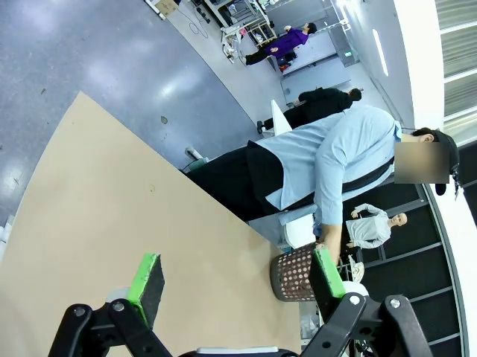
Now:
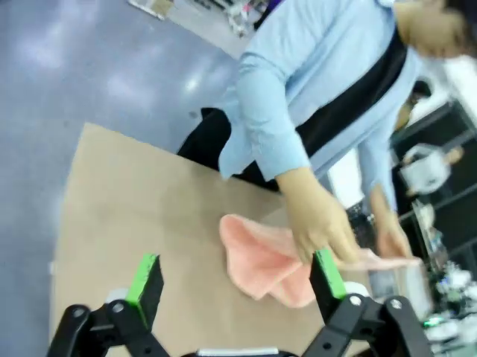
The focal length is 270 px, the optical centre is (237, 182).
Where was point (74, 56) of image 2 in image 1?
[72, 26]
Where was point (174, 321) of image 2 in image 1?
hidden
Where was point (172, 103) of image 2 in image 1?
[148, 103]
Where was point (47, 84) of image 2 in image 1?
[37, 45]
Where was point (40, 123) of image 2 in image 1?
[19, 82]
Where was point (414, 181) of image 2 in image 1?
[357, 236]
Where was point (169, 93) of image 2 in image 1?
[148, 92]
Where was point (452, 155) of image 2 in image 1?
[401, 218]
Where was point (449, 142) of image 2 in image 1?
[398, 206]
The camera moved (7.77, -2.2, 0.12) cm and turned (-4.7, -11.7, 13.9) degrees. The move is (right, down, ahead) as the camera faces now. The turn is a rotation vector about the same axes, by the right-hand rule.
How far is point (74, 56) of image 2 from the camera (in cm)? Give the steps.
Same point in image 1: (72, 26)
Lens distortion: too large to triangulate
Estimated depth ≈ 157.6 cm
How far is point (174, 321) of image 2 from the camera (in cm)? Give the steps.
Same point in image 1: hidden, so can't triangulate
Estimated depth ≈ 47.2 cm
